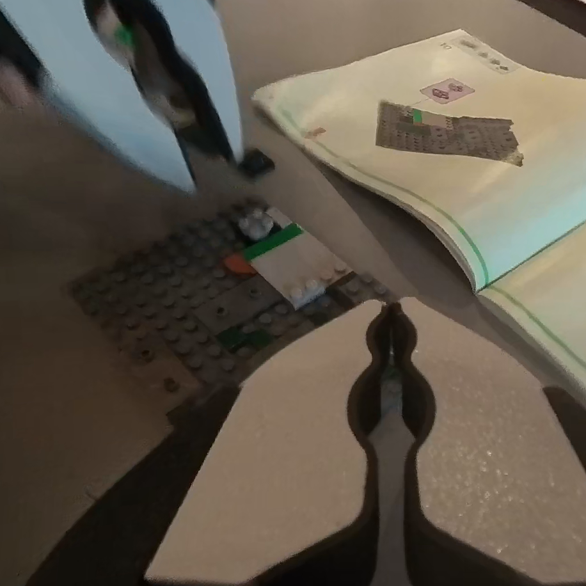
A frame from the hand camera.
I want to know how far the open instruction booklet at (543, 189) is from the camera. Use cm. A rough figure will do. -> 24 cm
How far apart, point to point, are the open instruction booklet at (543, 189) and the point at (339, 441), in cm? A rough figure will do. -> 21 cm
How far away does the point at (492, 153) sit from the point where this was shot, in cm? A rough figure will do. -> 26 cm
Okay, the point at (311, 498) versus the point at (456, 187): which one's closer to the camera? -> The point at (311, 498)
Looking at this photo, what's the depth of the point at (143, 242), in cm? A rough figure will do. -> 26 cm
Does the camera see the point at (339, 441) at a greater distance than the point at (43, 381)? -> Nope
